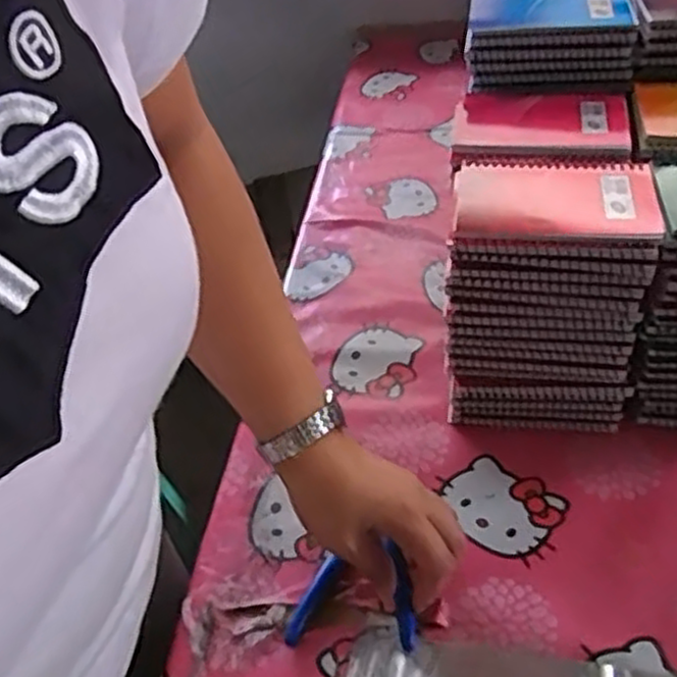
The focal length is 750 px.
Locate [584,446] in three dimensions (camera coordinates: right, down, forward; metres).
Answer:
(0.193, 0.083, 0.584)

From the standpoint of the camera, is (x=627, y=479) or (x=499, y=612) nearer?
(x=499, y=612)

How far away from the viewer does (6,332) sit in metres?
0.207

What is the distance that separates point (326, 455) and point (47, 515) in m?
0.274

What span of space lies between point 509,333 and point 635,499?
15.5 centimetres

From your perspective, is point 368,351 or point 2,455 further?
point 368,351

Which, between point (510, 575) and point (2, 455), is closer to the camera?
point (2, 455)

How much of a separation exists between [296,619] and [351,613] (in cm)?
3.7

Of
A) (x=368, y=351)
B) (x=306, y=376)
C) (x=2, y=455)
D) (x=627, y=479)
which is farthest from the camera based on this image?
(x=368, y=351)

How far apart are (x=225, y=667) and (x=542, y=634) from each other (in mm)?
203

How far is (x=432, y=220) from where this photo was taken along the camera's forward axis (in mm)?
802

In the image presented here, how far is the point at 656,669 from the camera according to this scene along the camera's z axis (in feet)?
1.531

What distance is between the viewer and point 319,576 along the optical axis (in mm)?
542

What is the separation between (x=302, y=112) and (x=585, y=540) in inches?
33.78

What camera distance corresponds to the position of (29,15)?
0.209 metres

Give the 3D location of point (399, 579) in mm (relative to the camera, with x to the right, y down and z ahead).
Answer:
(42, 158, 514)

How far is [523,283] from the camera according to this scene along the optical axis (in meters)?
0.497

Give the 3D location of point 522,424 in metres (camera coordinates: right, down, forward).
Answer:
(0.148, 0.068, 0.600)

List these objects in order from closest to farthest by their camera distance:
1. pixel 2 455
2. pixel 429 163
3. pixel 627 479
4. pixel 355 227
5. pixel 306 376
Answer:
pixel 2 455
pixel 306 376
pixel 627 479
pixel 355 227
pixel 429 163

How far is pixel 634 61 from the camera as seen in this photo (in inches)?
23.31

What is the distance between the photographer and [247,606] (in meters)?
0.532

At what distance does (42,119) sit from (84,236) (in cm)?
3.5

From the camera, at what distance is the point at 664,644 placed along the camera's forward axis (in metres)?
0.477
